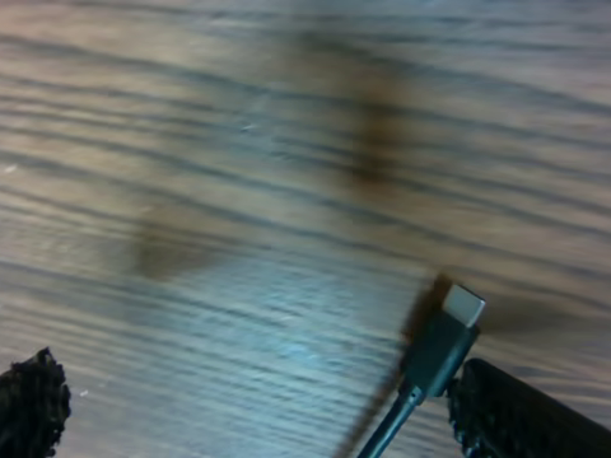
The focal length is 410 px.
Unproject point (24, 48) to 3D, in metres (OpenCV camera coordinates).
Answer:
(-0.072, -0.046, 0.098)

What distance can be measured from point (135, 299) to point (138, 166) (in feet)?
0.134

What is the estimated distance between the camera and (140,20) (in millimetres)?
94

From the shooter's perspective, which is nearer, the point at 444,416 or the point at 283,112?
the point at 283,112

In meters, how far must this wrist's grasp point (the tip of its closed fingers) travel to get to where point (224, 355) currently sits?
0.033

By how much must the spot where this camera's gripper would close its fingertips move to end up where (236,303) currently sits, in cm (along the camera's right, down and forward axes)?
(-1.1, -1.3, 2.3)

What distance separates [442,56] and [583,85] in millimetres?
30

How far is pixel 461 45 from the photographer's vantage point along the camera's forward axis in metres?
0.092

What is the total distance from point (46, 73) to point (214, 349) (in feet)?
0.292

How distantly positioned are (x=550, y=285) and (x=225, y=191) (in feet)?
0.279

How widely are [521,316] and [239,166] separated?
8.2 centimetres

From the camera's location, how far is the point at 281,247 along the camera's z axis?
11.0 cm

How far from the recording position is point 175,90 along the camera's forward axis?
0.325 feet

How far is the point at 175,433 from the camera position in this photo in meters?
0.135

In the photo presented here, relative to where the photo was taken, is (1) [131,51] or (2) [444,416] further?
(2) [444,416]

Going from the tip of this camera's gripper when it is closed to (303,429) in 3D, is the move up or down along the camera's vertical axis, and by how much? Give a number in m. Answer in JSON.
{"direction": "down", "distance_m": 0.028}

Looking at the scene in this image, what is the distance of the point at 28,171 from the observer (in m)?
0.109

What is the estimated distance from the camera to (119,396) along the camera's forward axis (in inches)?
5.21

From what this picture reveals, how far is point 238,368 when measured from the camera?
0.408 feet

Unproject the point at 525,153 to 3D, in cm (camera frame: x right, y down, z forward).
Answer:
(5.0, -1.7, 9.8)

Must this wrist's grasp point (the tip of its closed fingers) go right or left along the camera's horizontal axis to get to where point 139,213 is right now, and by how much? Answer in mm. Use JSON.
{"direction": "left", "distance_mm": 37}

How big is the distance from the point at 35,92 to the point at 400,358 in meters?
0.122

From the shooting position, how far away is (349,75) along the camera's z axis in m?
0.095

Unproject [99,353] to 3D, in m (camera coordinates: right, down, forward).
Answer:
(-0.066, 0.040, 0.127)

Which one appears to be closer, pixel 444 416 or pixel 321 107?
pixel 321 107
